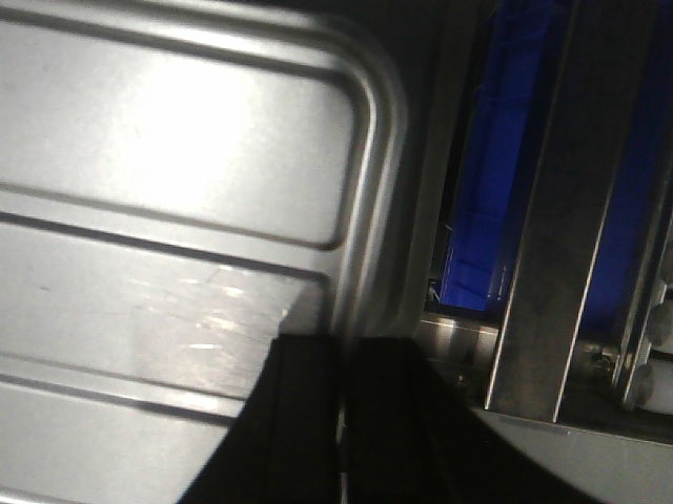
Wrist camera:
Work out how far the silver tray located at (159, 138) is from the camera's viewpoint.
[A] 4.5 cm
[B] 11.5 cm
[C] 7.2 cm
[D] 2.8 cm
[B] 11.5 cm

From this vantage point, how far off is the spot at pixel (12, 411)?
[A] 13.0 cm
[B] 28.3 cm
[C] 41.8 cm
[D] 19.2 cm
[A] 13.0 cm

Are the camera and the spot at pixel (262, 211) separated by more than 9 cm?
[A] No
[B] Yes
[B] Yes

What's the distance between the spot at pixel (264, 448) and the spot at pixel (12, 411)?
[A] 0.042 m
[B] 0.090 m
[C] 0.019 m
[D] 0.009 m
[B] 0.090 m

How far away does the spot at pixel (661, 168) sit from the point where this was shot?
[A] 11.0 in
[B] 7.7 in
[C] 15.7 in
[A] 11.0 in

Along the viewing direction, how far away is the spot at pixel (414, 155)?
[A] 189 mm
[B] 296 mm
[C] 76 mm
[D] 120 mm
[D] 120 mm

